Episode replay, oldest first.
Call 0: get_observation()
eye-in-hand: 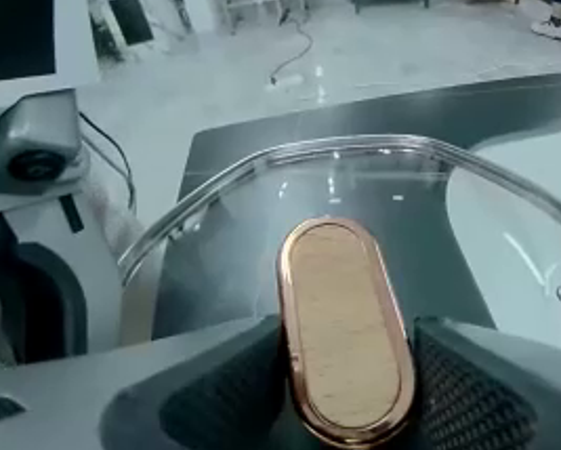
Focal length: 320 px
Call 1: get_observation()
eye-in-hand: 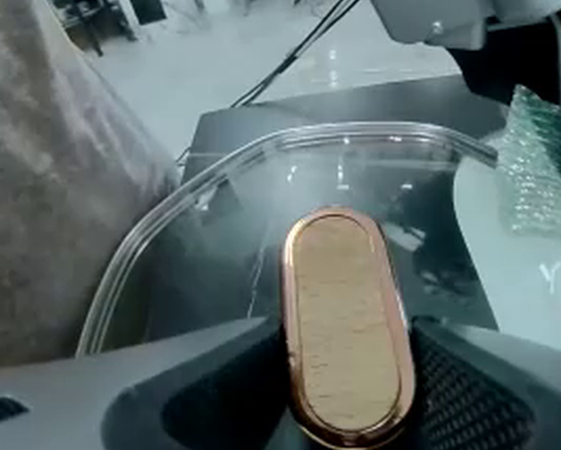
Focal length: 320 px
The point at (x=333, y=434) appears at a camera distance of 0.09 metres.
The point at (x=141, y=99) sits 1.95 metres from the camera.
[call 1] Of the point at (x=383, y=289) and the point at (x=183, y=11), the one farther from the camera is the point at (x=183, y=11).
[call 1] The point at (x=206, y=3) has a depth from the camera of 2.35 metres.
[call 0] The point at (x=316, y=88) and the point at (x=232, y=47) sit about 1.00 metres from each other.
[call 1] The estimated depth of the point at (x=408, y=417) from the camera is 0.09 metres.
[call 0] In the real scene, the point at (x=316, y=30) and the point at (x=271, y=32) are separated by 0.37 metres, point to point.
